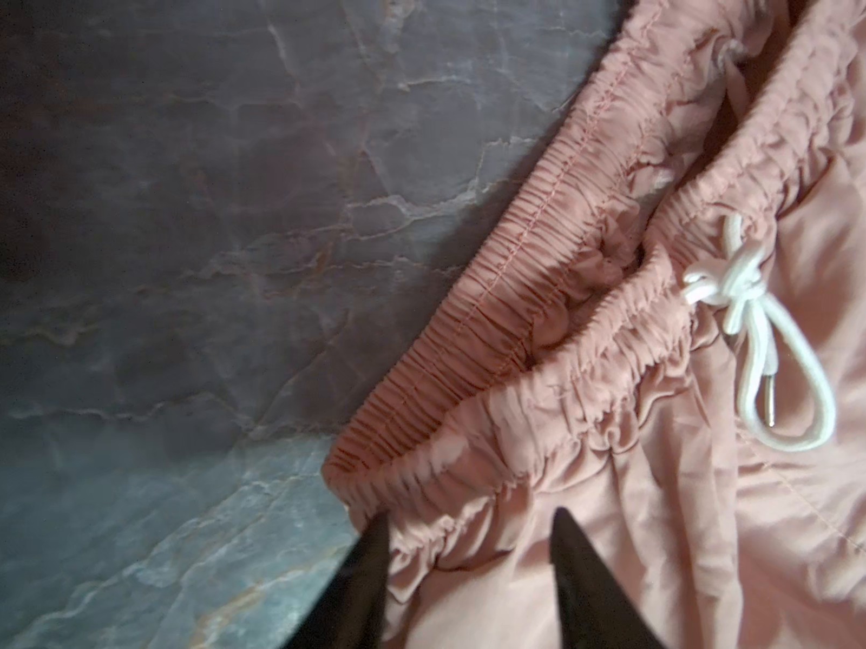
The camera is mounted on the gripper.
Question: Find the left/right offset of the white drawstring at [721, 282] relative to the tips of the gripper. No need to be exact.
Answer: 8 centimeters right

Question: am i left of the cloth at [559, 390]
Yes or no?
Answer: Yes

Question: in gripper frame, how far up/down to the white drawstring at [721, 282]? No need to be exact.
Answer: 4 centimeters up

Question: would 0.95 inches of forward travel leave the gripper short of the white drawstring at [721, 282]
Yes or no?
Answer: Yes

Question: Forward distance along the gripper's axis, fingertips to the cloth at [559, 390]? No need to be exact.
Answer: Around 3 centimeters

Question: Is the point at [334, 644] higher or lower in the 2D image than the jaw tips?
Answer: Lower

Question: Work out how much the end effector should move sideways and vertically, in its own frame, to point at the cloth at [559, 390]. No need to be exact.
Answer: 3 centimeters right; 2 centimeters up

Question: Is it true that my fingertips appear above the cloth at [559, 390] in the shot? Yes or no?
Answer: No

